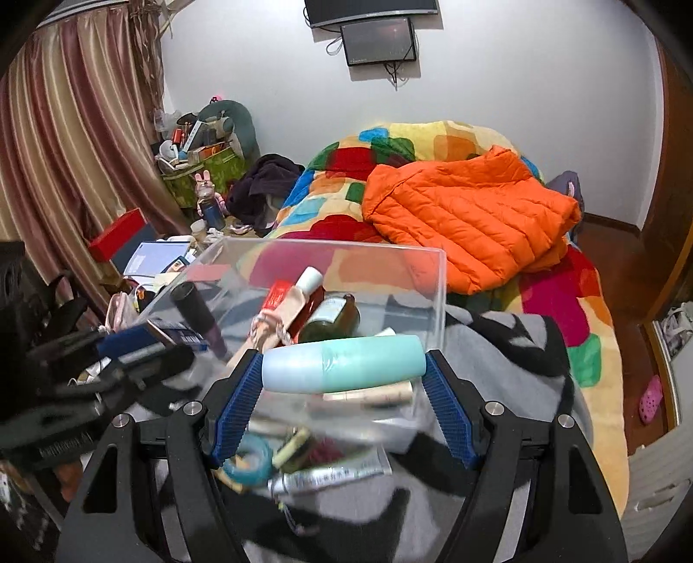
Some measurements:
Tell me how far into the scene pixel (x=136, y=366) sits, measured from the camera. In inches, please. Around 4.1in.
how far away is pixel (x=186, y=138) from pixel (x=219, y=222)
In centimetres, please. It's about 102.3cm.
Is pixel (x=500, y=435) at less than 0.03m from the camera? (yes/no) No.
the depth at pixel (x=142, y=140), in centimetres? Its depth is about 130.6cm.
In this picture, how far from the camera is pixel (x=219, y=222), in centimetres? I'd say 108.9cm.
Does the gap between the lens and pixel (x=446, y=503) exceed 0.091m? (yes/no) Yes.
